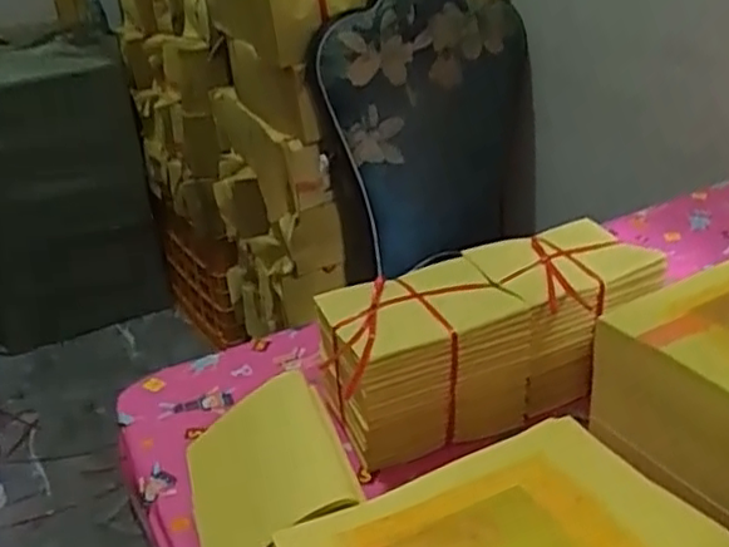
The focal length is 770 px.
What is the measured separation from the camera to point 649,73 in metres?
1.662

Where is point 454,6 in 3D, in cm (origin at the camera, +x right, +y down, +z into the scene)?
(15.6, -46.2, 133.3)

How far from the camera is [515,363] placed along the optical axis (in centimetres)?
67.8

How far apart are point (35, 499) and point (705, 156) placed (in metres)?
1.723

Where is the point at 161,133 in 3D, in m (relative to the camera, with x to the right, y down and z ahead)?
(-0.549, -0.378, 2.080)

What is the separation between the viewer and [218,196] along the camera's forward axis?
180.9 centimetres

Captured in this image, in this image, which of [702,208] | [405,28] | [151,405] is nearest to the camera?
[151,405]

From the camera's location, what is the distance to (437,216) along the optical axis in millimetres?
1669

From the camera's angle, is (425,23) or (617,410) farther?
(425,23)

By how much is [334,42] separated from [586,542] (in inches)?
38.04

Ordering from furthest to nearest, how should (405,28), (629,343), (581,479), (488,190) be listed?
(488,190)
(405,28)
(629,343)
(581,479)

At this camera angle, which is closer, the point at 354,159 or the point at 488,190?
the point at 354,159

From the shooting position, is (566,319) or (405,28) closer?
(566,319)

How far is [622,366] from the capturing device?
60.1 centimetres

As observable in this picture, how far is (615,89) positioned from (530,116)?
267 mm

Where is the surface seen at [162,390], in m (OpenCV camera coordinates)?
(-0.211, 0.123, 0.805)

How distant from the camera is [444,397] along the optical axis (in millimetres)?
661

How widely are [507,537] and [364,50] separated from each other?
3.296 feet

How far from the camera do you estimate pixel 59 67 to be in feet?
7.421

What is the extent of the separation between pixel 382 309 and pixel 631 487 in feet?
0.852

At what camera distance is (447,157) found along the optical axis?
1495 mm

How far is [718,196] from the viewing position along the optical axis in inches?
43.55

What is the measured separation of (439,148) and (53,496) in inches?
45.25
